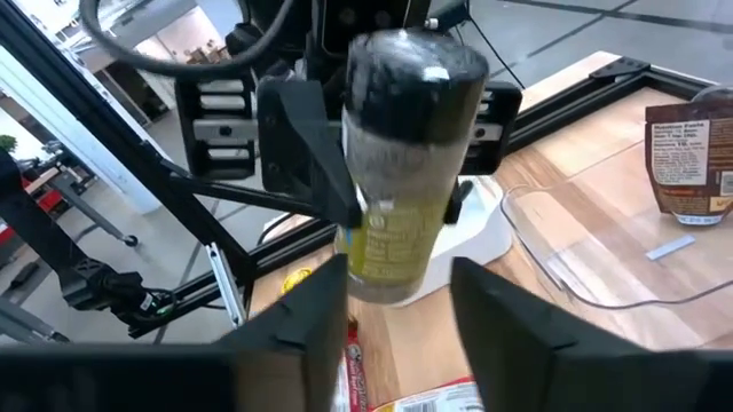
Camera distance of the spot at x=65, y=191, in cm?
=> 330.4 cm or so.
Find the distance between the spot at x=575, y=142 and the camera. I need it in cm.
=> About 55.3 cm.
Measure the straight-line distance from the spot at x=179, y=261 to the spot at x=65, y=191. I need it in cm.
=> I'd say 144.6 cm.
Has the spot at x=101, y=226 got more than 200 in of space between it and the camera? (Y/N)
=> N
